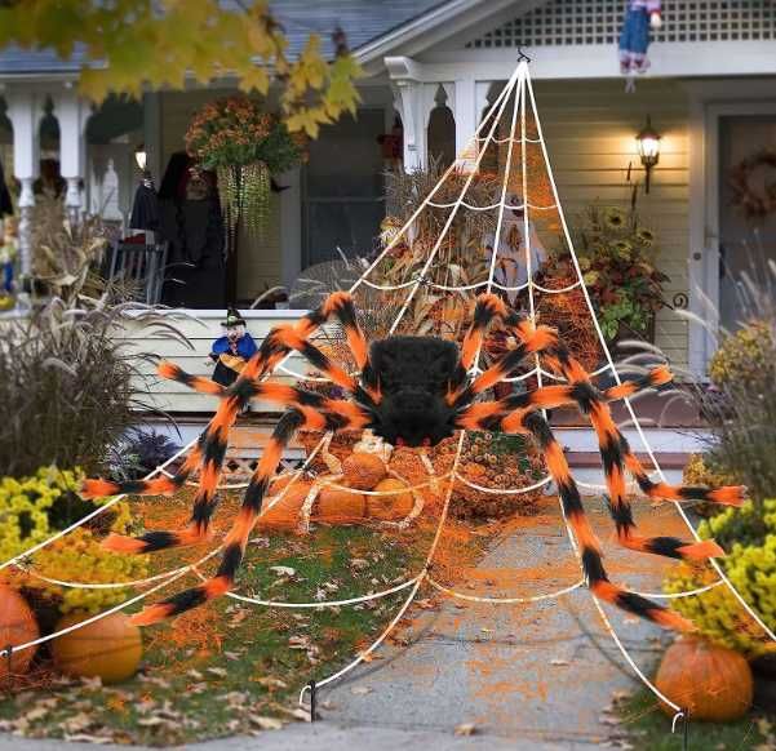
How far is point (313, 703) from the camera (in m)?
6.094
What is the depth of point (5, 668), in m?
6.270
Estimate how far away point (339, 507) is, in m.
9.484
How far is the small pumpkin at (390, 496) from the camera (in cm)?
955.5
